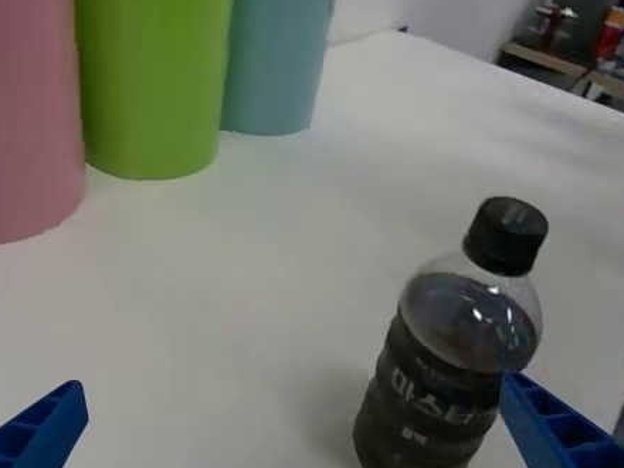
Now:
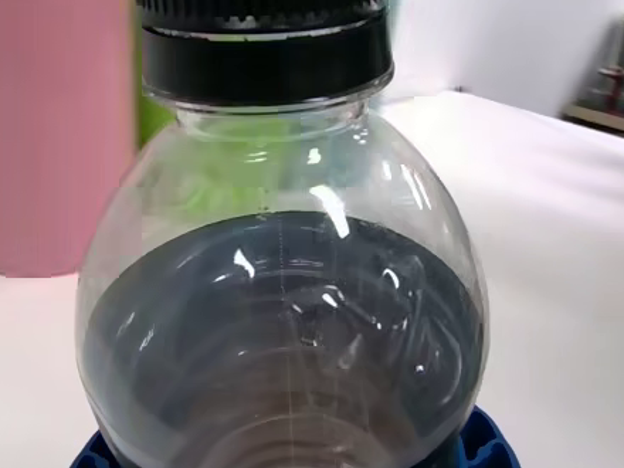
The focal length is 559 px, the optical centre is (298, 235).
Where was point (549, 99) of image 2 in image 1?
[488, 38]
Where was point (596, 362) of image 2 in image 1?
hidden
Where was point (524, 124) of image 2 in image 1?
[461, 70]
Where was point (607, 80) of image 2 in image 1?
[544, 19]
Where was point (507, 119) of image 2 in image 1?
[446, 65]
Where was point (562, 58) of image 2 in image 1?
out of view
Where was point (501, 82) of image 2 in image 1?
[442, 22]
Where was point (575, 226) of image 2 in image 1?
[501, 182]
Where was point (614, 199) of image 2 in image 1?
[539, 153]
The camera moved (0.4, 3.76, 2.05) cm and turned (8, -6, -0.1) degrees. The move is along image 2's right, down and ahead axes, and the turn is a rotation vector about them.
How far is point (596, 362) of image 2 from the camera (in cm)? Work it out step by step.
Match in image 1: hidden, so can't triangulate
Depth by eye ≈ 40.3 cm
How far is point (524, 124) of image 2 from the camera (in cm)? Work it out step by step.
Match in image 1: (461, 70)
Lens distortion: small
With the camera's turn undone = (461, 70) rotated by (-8, 6, 0.1) degrees = (521, 148)
Parallax in y = 148 - 124 = 24 px
Pixels from centre = 148 - 235 = -87 px
Depth = (focal length × move down - pixels from centre × move ahead) / parallax = (559 × 3.76 - (-87) × 2.05) / 24 = (2101.84 - (-178.35)) / 24 = 2280.19 / 24 = 95.0 cm
